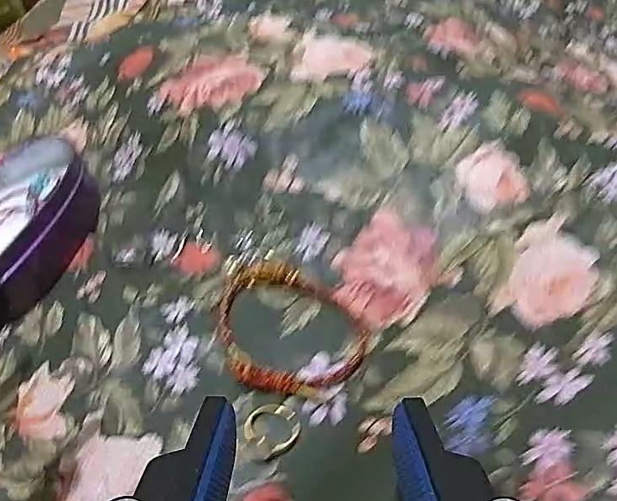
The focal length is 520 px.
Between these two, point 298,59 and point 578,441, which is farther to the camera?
point 298,59

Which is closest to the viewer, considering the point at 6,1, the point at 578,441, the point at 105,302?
the point at 578,441

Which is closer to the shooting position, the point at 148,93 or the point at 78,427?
the point at 78,427

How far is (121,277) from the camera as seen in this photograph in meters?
0.233

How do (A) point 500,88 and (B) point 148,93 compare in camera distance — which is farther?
(B) point 148,93

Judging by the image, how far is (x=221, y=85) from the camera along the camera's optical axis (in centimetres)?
28.7

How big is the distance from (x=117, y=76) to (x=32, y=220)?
6.13 inches

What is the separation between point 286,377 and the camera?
0.191 meters

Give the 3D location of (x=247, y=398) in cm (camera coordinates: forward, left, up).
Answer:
(18.9, 2.3, -5.5)

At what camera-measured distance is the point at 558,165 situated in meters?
0.232

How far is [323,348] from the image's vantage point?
0.665ft

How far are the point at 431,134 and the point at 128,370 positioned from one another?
17.8cm

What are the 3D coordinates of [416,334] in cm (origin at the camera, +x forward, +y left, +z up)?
(19.4, -4.1, -3.2)

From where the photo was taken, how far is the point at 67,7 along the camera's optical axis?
98.3 centimetres

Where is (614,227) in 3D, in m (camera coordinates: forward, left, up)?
(0.179, -0.120, 0.011)

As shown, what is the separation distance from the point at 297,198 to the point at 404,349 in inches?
3.61

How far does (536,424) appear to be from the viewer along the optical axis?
0.132 metres

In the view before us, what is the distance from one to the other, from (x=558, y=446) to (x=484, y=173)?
0.468ft

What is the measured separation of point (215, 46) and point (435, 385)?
0.832ft

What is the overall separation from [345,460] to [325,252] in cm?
9.9

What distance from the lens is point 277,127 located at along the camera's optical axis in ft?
0.841

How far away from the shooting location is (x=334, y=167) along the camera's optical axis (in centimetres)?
24.7

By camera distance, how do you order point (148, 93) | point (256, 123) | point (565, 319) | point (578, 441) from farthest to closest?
point (148, 93), point (256, 123), point (565, 319), point (578, 441)
